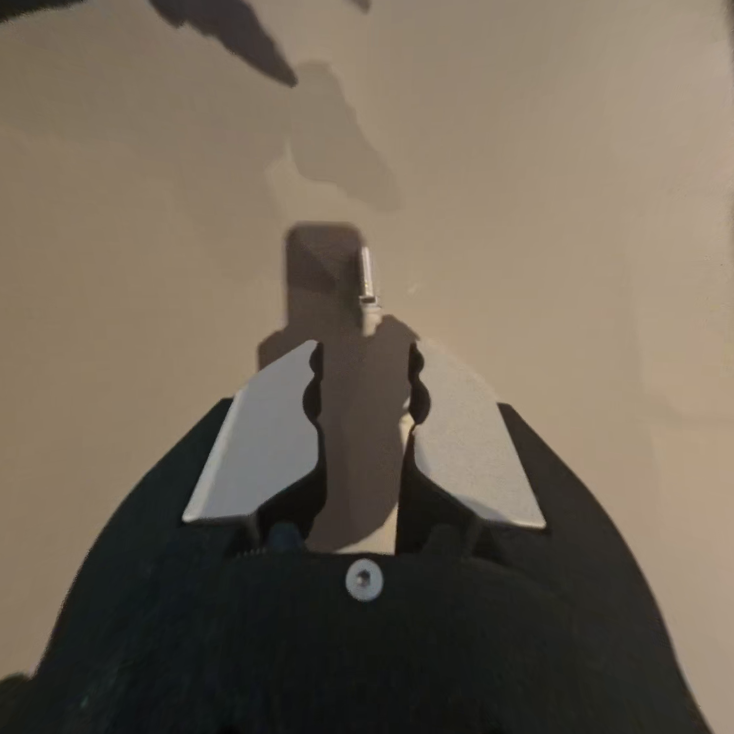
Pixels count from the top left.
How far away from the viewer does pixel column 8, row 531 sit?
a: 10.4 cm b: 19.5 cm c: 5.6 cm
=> b
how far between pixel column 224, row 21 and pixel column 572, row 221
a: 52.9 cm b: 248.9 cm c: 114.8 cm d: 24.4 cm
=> d
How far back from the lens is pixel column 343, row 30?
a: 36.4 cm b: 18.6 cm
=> b
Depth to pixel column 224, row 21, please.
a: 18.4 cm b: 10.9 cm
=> a
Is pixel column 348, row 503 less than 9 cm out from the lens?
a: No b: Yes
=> a
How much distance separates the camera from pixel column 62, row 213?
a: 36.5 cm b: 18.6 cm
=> b
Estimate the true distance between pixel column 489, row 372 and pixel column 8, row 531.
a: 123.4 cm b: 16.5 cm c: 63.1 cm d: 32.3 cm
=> d
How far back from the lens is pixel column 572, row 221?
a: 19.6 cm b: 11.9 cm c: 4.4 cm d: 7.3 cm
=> a
